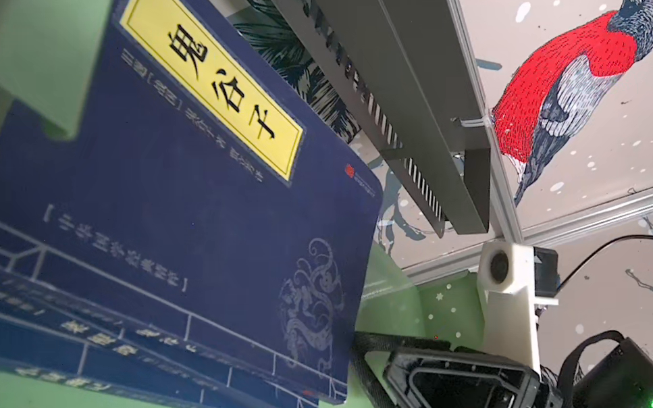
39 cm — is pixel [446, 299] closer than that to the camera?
No.
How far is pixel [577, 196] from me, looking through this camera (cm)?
Roughly 79.7 cm.
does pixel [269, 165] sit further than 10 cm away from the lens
Yes.
